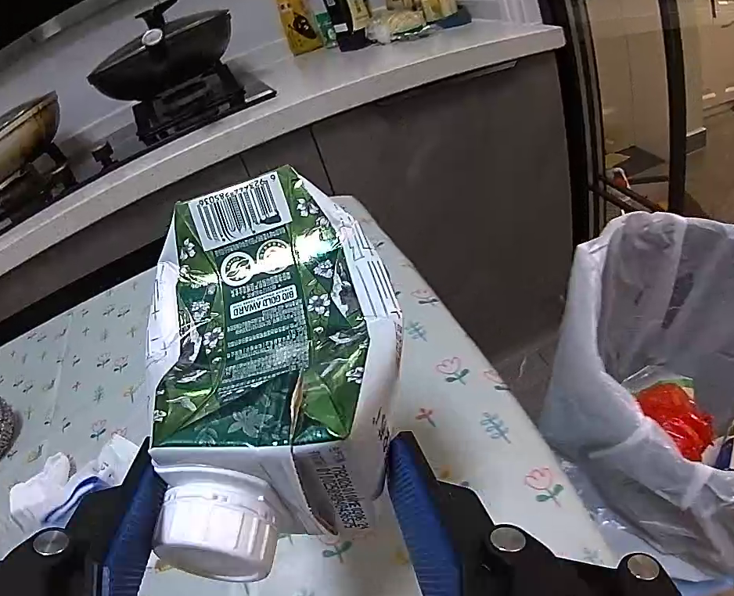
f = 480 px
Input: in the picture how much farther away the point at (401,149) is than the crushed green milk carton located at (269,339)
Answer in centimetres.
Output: 68.4
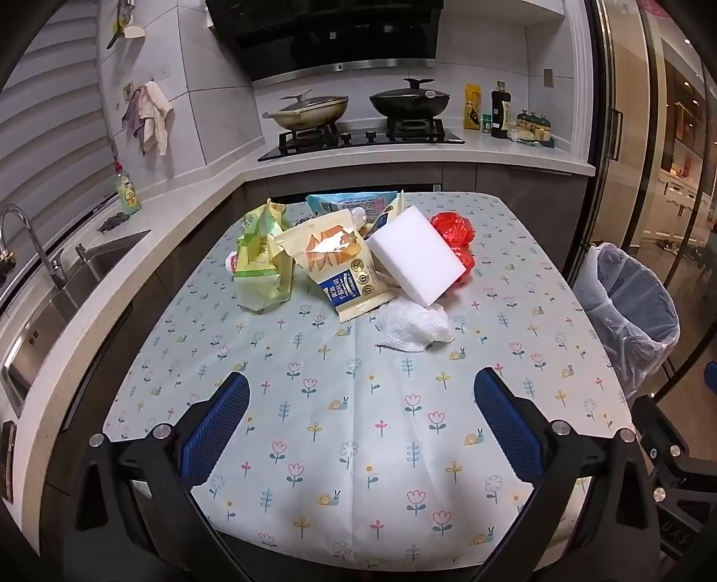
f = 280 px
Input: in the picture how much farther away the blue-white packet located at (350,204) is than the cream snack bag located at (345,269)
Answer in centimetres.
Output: 5.8
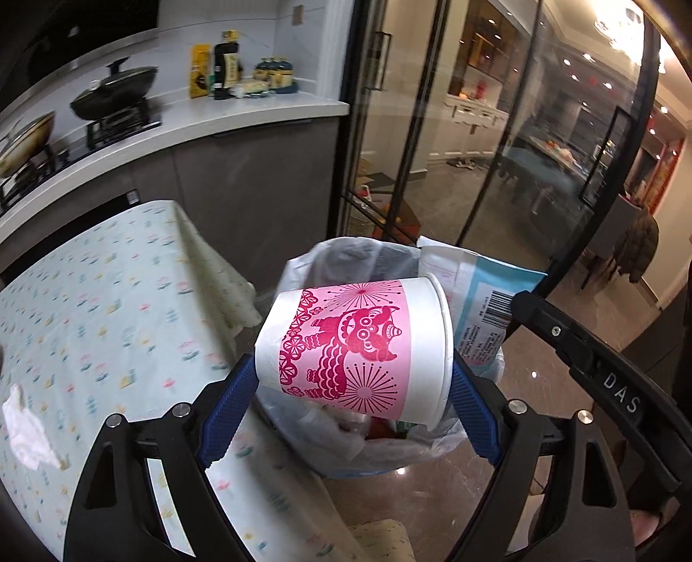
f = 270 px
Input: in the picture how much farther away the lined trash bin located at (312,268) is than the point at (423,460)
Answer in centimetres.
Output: 11.3
